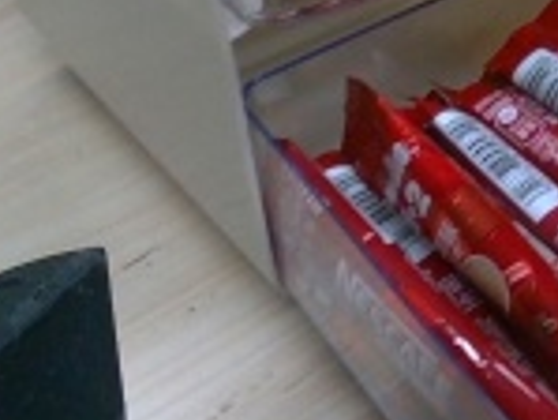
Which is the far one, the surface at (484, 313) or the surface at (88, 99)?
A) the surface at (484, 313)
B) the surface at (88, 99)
B
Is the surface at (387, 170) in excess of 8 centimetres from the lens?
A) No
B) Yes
B
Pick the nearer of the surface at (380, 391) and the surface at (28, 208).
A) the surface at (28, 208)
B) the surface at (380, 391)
B
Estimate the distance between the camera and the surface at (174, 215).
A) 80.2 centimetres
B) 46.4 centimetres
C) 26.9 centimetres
C
